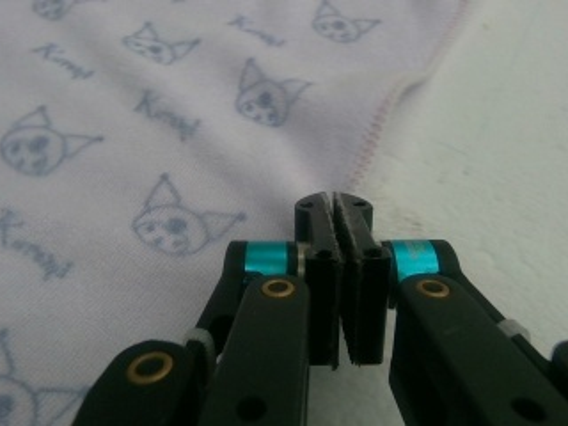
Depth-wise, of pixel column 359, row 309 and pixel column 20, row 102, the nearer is pixel column 359, row 309.
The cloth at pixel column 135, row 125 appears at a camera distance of 13.6cm.
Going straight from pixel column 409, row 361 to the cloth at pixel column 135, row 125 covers 11.6cm.
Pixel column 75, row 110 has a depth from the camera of 13.9cm.
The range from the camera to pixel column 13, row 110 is 13.8cm.
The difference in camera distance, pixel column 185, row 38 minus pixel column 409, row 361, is 9.2cm.
